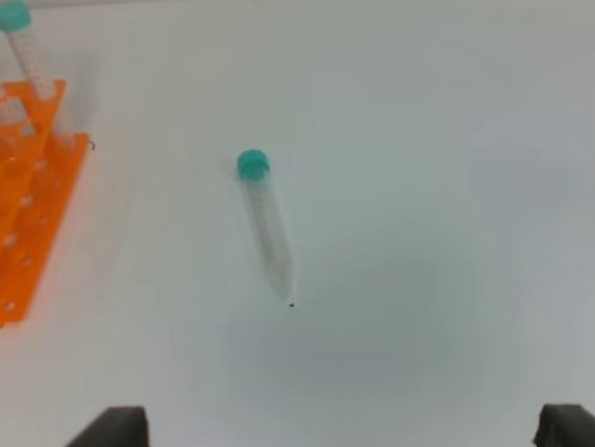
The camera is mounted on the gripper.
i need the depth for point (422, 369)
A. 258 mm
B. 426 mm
B. 426 mm
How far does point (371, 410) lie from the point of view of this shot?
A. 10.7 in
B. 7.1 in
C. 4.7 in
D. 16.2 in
D. 16.2 in
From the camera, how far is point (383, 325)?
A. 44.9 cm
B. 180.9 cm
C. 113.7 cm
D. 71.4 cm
A. 44.9 cm
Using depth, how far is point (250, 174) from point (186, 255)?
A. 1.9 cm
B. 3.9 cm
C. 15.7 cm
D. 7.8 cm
D. 7.8 cm
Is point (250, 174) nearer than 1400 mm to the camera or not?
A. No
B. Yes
B. Yes
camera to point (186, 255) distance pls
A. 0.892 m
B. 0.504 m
B. 0.504 m
